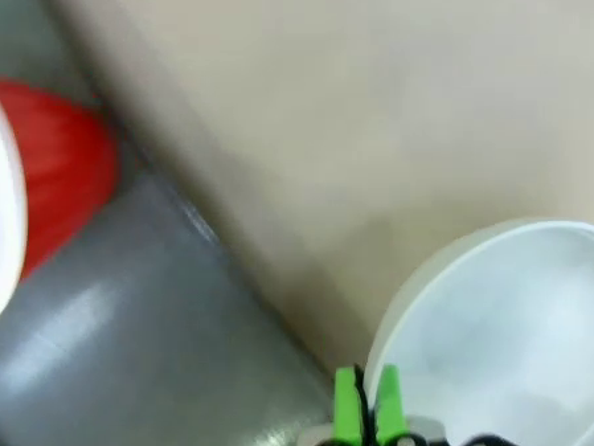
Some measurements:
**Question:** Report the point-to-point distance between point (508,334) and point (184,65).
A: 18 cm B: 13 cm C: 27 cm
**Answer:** A: 18 cm

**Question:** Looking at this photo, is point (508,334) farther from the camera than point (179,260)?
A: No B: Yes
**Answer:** A: No

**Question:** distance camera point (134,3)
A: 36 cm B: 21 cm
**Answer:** B: 21 cm

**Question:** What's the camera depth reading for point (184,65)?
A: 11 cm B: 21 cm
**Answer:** B: 21 cm

